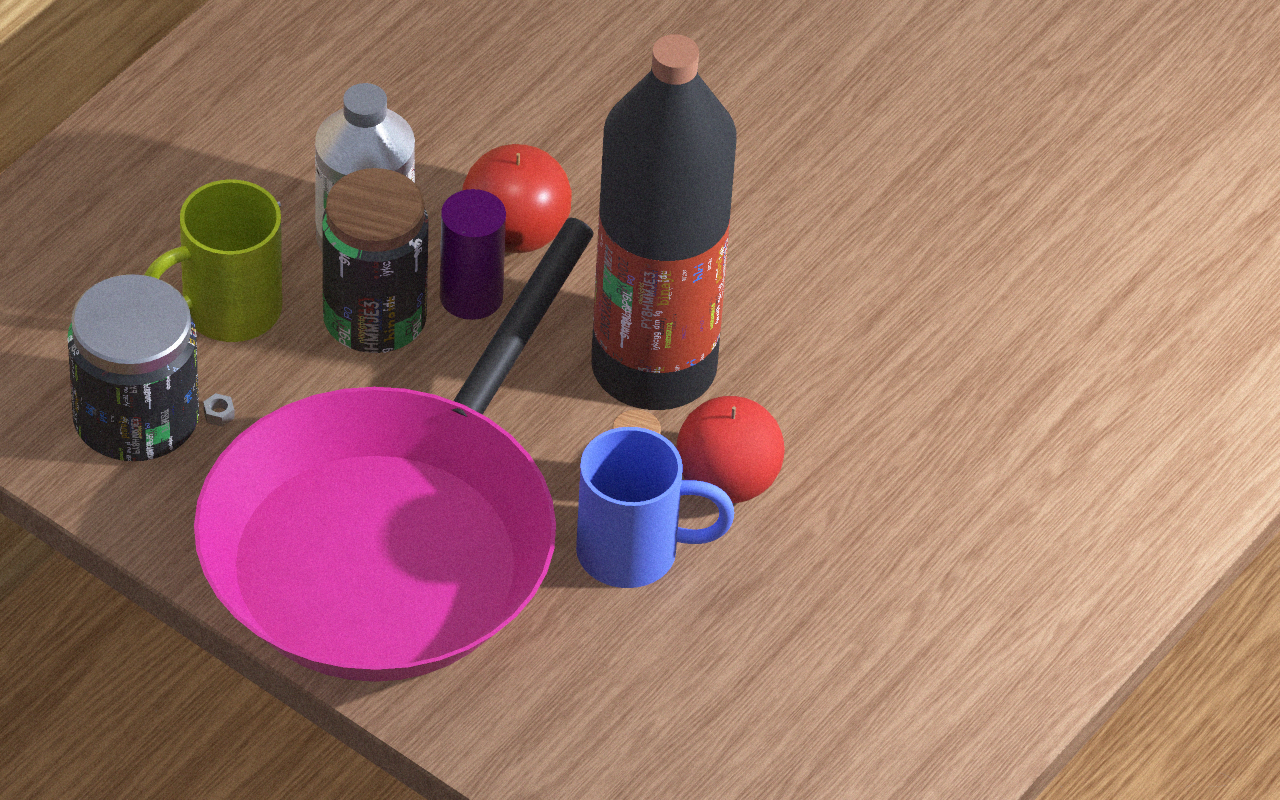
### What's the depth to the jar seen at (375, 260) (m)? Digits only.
3.50

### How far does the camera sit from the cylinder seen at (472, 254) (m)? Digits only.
3.55

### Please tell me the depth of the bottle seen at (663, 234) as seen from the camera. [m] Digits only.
3.42

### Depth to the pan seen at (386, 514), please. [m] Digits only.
3.48

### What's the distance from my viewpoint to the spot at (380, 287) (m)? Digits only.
3.52

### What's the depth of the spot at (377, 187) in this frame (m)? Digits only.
3.52

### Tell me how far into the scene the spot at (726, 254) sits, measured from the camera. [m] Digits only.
3.49

